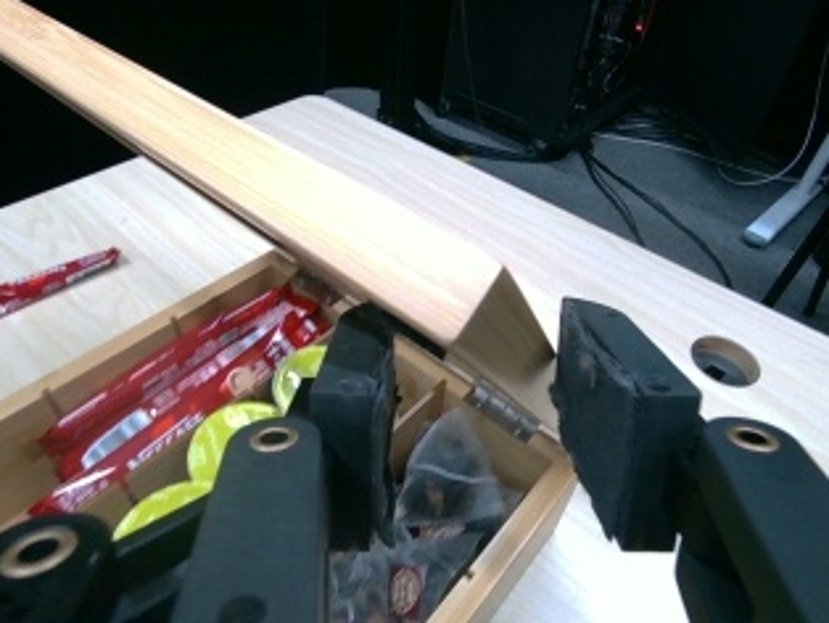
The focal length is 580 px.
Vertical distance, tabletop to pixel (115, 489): 2.9 inches
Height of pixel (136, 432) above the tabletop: 2.8 inches
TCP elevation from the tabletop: 9.0 inches
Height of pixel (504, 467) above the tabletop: 1.9 inches
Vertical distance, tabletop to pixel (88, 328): 0.0 inches
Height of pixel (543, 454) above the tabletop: 3.0 inches
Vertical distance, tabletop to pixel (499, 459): 2.0 inches
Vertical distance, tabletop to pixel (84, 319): 0.0 inches
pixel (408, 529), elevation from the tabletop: 2.2 inches
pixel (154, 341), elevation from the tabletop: 2.8 inches
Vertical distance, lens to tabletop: 12.2 inches
